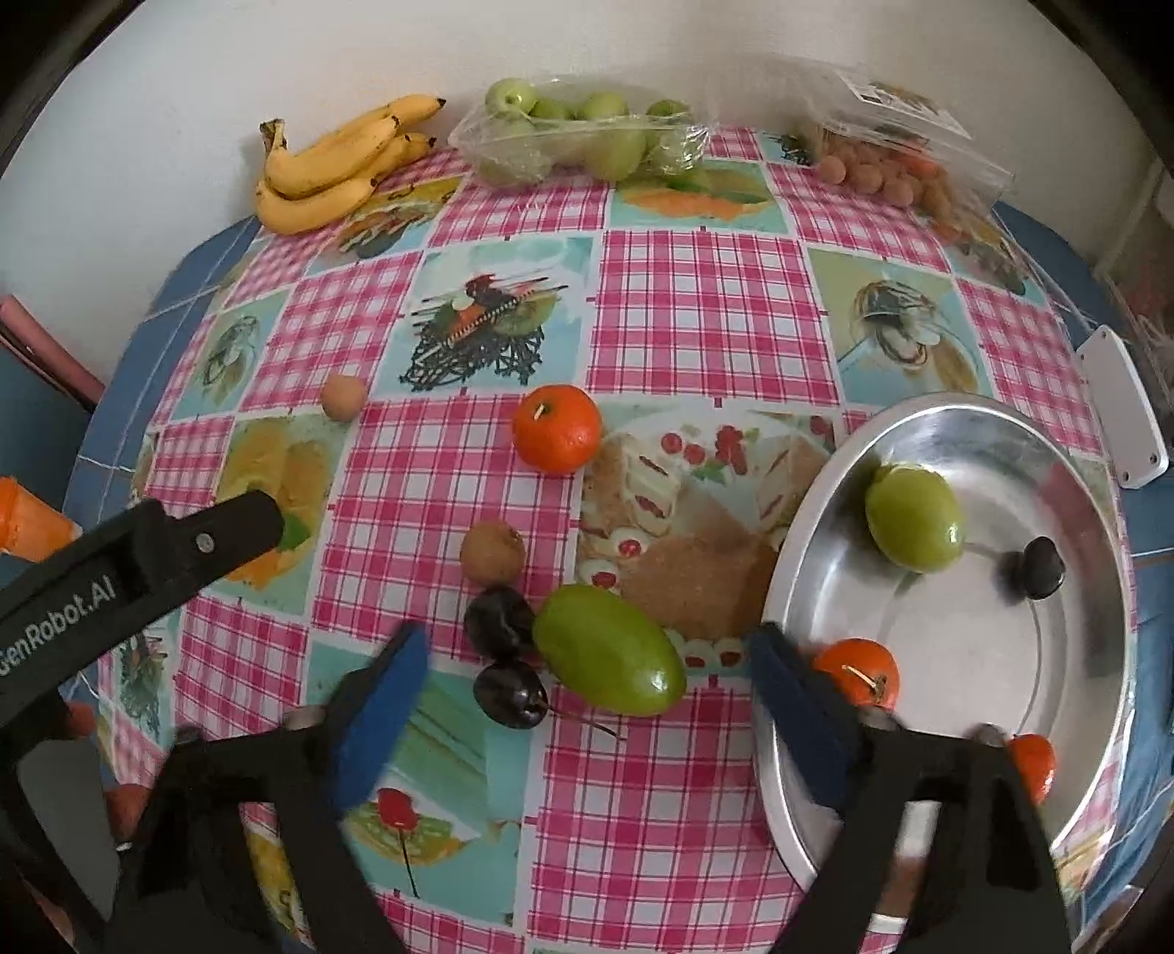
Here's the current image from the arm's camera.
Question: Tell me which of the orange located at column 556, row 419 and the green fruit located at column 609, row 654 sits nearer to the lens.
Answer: the green fruit

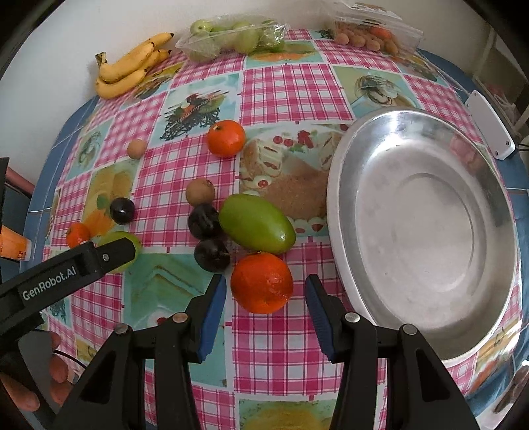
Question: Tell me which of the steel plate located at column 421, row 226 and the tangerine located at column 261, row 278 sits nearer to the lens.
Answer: the tangerine

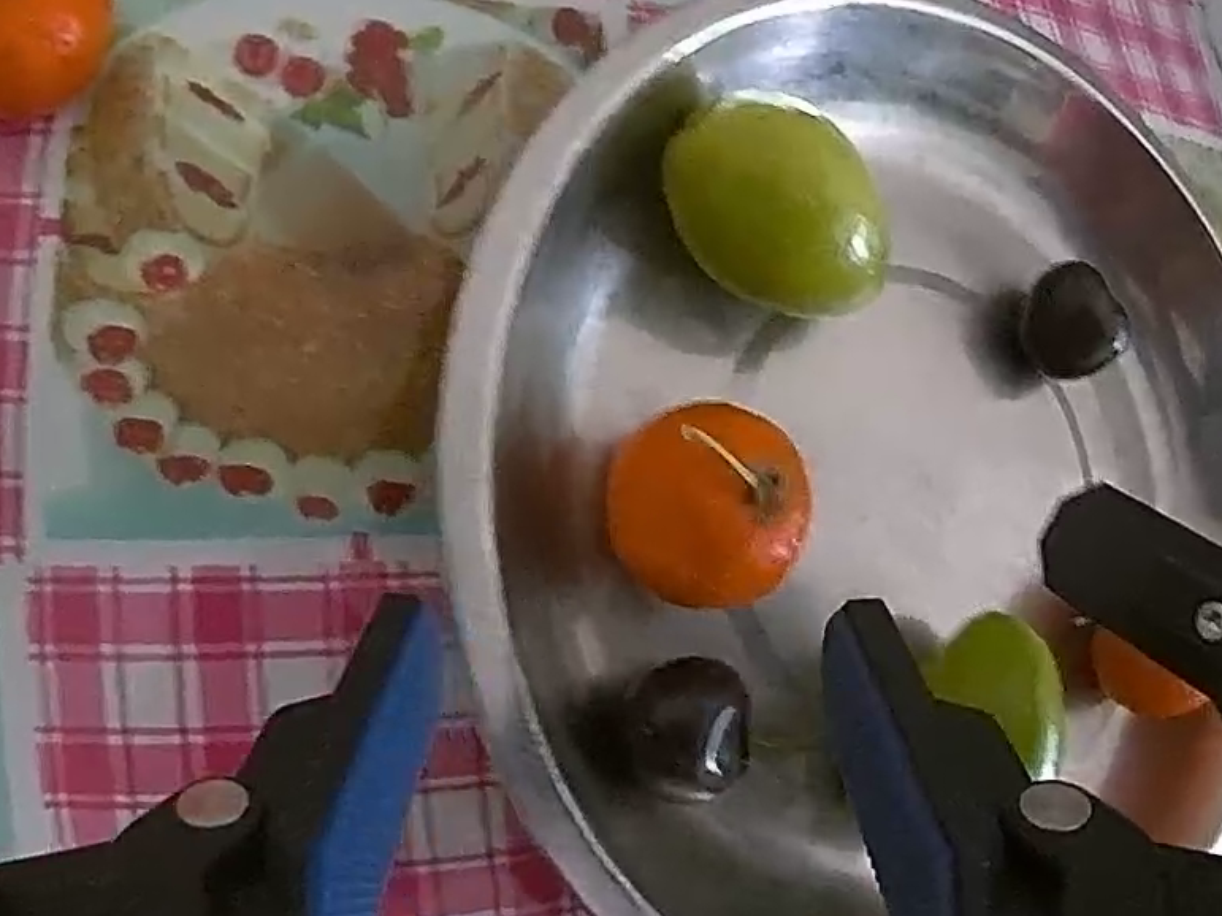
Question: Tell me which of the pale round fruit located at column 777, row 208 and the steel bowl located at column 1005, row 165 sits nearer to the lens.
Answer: the pale round fruit

